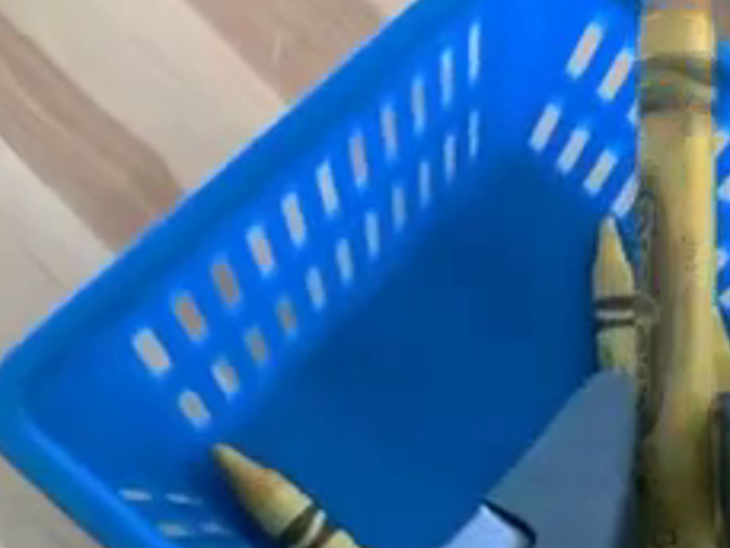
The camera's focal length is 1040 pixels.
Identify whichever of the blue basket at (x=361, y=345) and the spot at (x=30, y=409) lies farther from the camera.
It's the blue basket at (x=361, y=345).
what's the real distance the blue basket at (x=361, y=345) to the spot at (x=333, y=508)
About 2.9 cm apart.
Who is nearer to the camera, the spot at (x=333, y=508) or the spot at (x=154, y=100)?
That's the spot at (x=333, y=508).
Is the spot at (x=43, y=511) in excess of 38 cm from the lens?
no
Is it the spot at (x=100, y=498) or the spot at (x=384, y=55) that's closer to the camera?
The spot at (x=100, y=498) is in front.
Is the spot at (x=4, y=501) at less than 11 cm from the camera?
no
